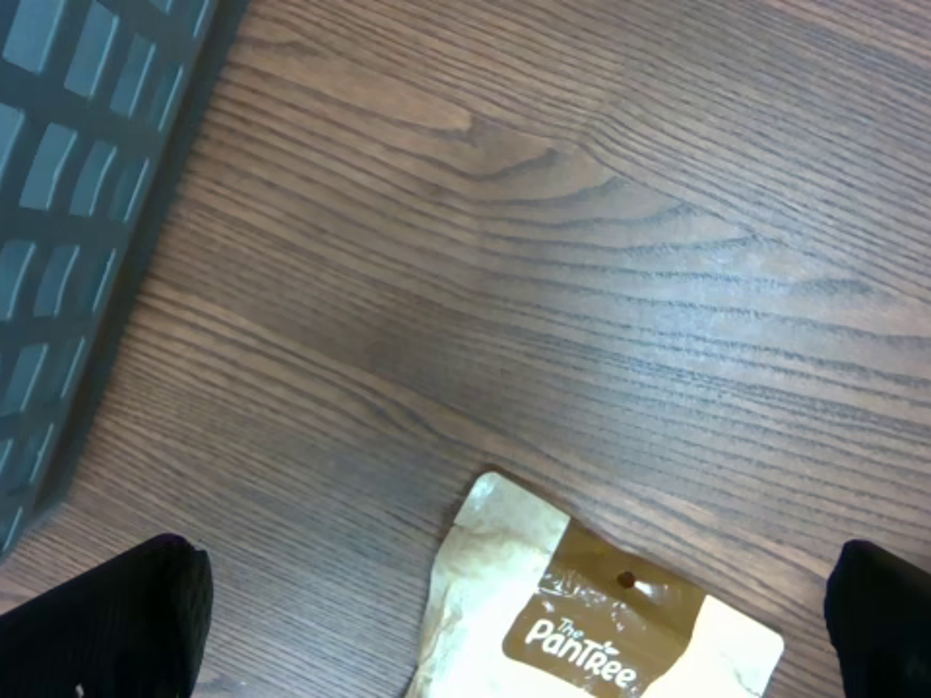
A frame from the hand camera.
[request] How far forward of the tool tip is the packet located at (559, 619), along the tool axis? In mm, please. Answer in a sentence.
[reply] To be level with the packet located at (559, 619), the gripper must still advance 115 mm.
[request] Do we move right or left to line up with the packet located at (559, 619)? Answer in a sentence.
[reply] In this image, the packet located at (559, 619) sits on the gripper's right.
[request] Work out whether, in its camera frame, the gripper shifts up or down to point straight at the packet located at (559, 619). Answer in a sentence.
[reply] To point straight at the packet located at (559, 619), the robot's hand shifts in its camera picture down.
